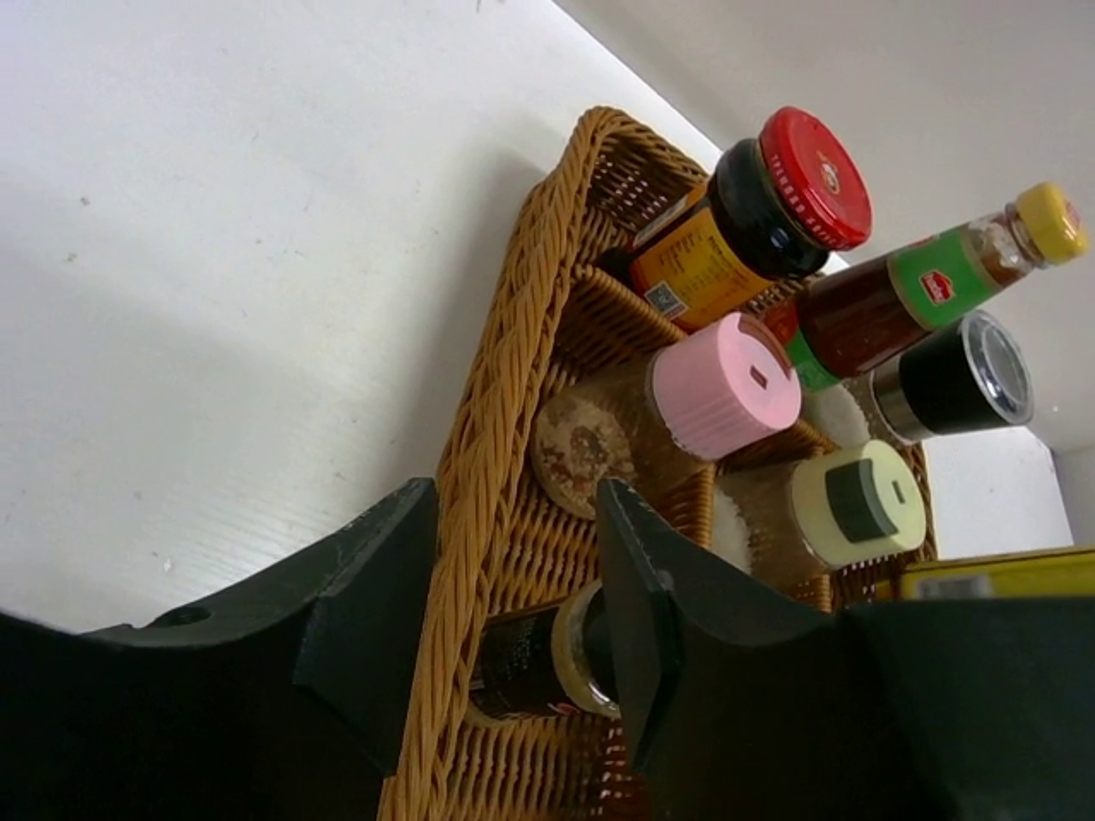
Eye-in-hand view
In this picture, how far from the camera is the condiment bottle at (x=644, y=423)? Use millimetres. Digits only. 257
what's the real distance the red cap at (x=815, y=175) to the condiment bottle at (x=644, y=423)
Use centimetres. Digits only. 12.3
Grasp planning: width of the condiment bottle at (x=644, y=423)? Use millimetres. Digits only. 50
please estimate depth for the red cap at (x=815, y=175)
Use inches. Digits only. 10.5
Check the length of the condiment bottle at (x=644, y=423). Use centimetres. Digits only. 11.4
